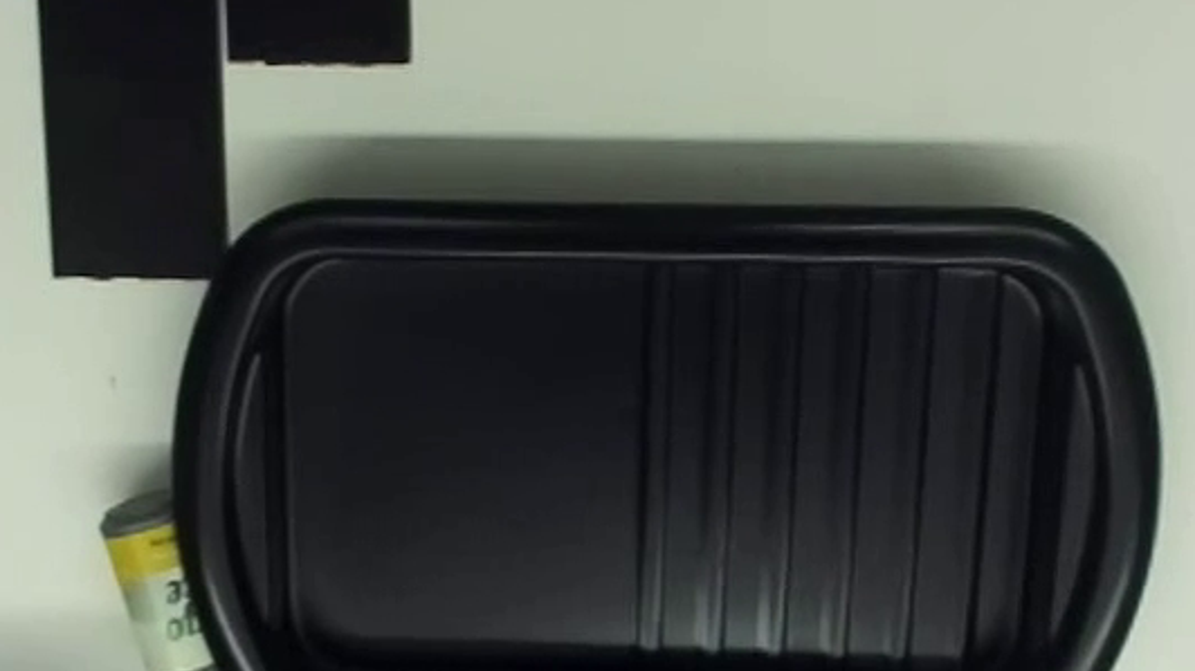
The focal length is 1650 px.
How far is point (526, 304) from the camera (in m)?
0.449
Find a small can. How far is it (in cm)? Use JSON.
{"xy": [135, 528], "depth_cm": 45.0}
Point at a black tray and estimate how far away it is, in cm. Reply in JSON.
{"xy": [666, 483], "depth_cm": 46.0}
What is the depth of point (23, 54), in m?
0.447
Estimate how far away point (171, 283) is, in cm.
45.9
